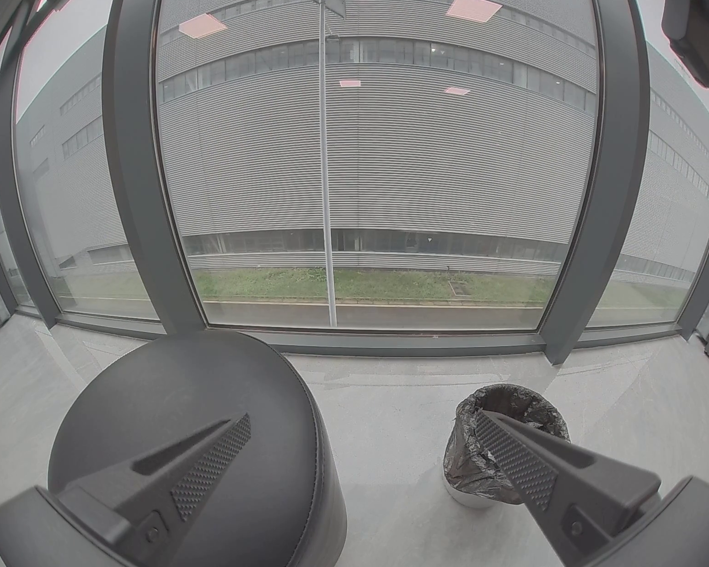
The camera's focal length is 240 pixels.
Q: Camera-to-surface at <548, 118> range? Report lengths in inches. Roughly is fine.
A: 20 inches
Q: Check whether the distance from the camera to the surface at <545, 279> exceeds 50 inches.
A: No
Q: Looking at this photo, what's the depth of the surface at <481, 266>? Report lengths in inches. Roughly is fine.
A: 29 inches
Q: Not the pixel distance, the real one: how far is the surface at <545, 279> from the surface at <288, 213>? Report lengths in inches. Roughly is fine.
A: 37 inches
